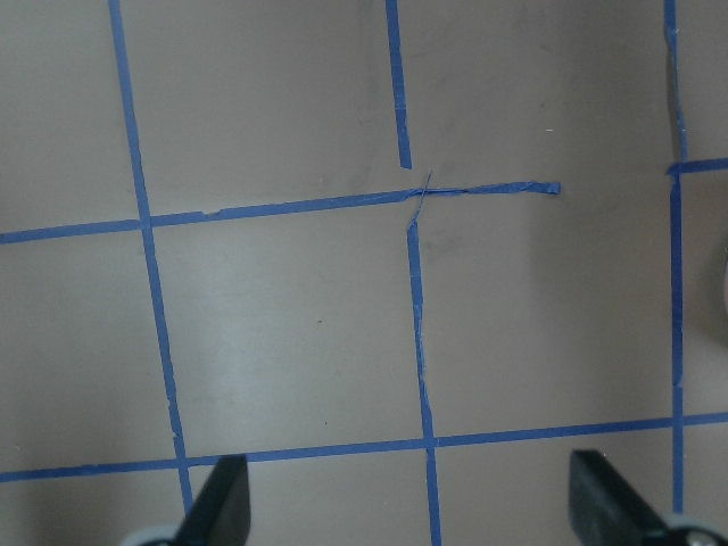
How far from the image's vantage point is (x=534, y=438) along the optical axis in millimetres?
506

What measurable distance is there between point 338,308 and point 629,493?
1.249 feet

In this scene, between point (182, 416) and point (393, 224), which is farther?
point (182, 416)

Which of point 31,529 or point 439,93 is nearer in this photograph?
point 439,93

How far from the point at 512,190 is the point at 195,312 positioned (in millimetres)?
311

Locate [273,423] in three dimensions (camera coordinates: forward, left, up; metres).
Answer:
(0.509, 0.089, -0.144)

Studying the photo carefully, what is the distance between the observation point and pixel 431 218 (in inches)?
18.77

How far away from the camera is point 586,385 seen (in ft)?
1.63

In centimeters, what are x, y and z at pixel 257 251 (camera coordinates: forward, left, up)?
(48.5, 9.9, 2.1)

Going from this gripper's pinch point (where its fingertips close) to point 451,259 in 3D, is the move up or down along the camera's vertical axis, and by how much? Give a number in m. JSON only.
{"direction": "up", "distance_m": 0.071}

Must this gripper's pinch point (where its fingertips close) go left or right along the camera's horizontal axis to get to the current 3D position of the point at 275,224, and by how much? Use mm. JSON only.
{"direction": "left", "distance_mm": 94}

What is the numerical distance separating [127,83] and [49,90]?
7.2 centimetres

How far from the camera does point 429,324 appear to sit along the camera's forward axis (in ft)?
1.61

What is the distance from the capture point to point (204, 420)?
510 mm

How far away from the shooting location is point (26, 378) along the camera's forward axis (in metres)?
0.51

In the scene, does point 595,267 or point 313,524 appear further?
point 313,524

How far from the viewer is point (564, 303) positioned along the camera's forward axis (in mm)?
485

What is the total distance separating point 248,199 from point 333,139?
0.308 feet

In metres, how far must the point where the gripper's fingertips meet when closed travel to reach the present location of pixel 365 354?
0.34

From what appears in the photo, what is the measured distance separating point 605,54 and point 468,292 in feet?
0.78

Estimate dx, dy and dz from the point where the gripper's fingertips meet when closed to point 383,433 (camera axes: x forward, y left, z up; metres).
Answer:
(0.348, -0.005, -0.096)

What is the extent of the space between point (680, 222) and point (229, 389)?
17.43 inches

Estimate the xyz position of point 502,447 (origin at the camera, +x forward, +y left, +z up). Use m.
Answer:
(0.507, -0.131, -0.166)

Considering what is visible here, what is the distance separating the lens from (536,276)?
48.2cm

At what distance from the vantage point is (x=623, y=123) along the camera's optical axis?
18.15 inches
